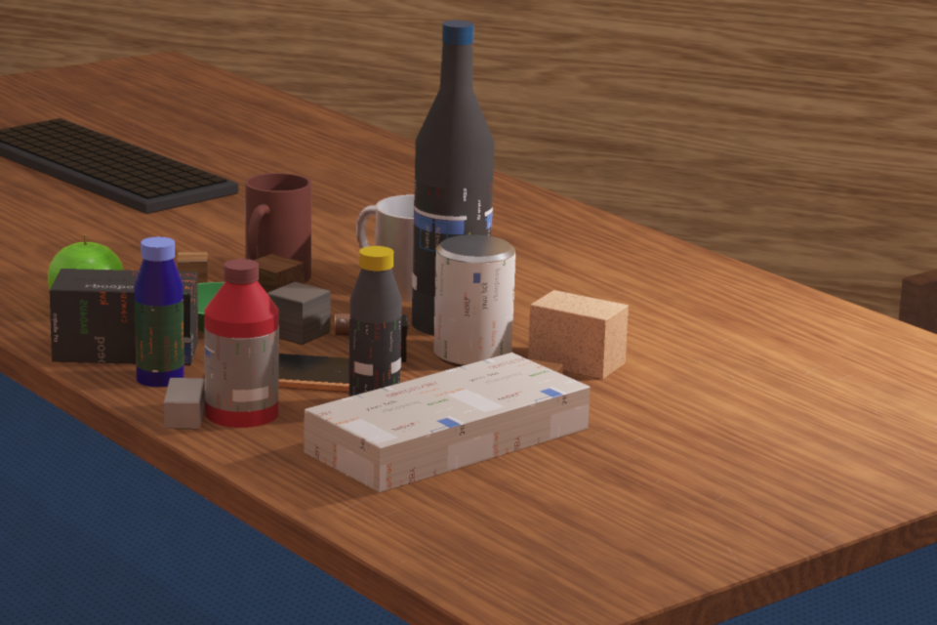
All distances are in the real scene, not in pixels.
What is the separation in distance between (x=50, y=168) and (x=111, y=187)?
118 mm

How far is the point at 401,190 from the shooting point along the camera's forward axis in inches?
109.52

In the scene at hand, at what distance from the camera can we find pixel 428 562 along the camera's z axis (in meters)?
1.847

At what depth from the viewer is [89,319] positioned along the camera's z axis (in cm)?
221.6

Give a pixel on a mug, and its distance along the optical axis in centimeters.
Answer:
(278, 218), 242.4 centimeters

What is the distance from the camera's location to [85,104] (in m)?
3.106

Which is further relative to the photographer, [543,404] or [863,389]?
[863,389]

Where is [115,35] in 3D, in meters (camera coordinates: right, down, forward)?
(-0.759, -0.595, 5.149)

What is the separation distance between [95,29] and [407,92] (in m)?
0.723

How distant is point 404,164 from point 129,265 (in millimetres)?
491

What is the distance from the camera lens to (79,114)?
306.0 centimetres

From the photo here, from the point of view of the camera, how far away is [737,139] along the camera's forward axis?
4.755 metres

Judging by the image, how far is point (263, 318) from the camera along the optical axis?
6.785 ft

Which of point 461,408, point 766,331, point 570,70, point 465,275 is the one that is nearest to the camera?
point 461,408

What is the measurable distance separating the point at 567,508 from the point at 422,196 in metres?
0.452

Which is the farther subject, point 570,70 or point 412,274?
point 570,70

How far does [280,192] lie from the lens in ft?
7.922

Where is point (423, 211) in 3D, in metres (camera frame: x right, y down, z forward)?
(-0.043, -0.097, 2.294)

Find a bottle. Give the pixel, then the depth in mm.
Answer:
(450,169), 2266 mm
